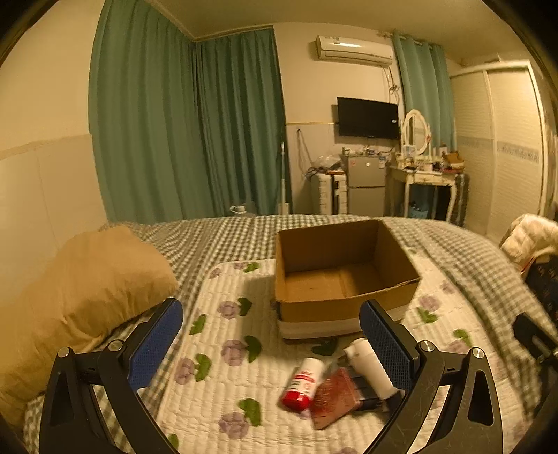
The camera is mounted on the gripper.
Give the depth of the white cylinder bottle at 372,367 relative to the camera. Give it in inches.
Its depth is about 9 inches.

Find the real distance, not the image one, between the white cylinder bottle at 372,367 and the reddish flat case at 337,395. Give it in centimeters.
Close to 6 centimeters.

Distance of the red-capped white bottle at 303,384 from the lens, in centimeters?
Estimated at 23 centimeters.

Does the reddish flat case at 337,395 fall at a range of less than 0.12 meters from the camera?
Nope.

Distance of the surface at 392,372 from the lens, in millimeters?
That's 67 millimeters.

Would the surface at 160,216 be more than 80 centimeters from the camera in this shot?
Yep.

